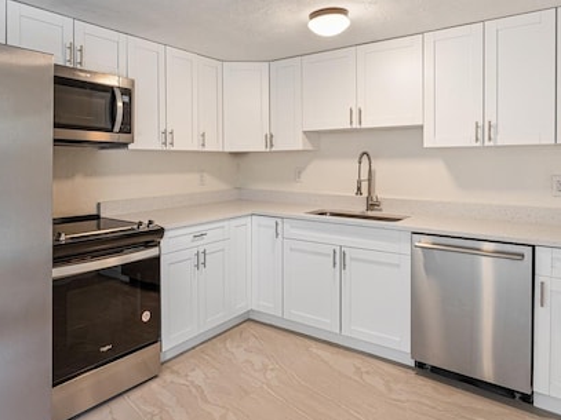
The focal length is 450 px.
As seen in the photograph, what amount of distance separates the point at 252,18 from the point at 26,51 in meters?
1.44

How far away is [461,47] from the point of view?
305 cm

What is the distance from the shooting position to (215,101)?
12.2 ft

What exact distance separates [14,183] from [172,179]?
2.15 metres

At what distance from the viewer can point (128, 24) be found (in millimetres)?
2684

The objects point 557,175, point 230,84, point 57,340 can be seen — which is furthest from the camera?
point 230,84

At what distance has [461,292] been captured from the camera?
2.76 metres

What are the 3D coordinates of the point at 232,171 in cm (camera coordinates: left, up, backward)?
(50, 39, -447)

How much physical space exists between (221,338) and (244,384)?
73cm

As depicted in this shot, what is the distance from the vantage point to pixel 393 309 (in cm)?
304

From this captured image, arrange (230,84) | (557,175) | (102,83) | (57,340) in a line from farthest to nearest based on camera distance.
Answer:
(230,84) → (557,175) → (102,83) → (57,340)

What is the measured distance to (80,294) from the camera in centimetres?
212

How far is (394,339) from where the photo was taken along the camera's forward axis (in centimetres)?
305

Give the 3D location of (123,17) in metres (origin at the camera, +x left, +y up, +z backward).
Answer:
(0.94, 1.15, -2.56)

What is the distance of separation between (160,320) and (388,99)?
219cm

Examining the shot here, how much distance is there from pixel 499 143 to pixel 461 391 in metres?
1.52

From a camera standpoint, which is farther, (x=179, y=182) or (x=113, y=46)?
(x=179, y=182)

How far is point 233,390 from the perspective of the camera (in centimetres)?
260

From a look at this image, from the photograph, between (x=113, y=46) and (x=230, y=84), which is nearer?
(x=113, y=46)

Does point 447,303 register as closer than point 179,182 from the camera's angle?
Yes

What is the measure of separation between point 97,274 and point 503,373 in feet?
7.51

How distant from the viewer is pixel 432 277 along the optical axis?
286cm

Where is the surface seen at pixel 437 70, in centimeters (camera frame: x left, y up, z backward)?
(-101, 92, -313)
